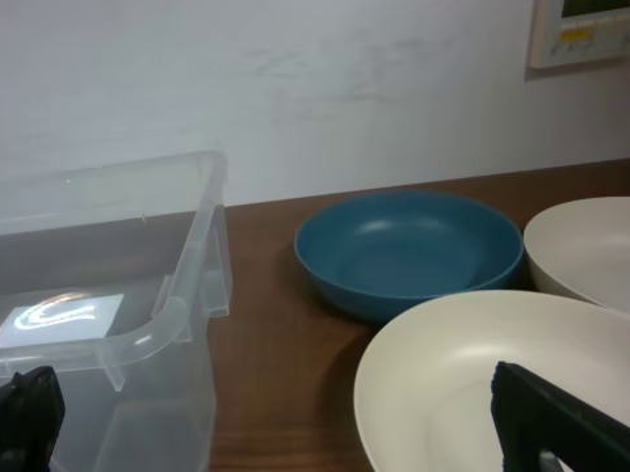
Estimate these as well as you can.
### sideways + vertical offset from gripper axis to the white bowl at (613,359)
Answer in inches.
The gripper should go 8.8 in to the right and 4.6 in down.

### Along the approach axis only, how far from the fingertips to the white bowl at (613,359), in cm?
14.5 cm along the approach axis.

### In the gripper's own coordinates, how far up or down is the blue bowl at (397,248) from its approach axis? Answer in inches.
For the arm to point straight at the blue bowl at (397,248), its up/down shift in the end effector's frame is 5.3 in down.

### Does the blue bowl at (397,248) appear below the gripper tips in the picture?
No.

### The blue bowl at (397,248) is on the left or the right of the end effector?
Should be right.

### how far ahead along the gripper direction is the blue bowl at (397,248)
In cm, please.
The blue bowl at (397,248) is 34.4 cm ahead.

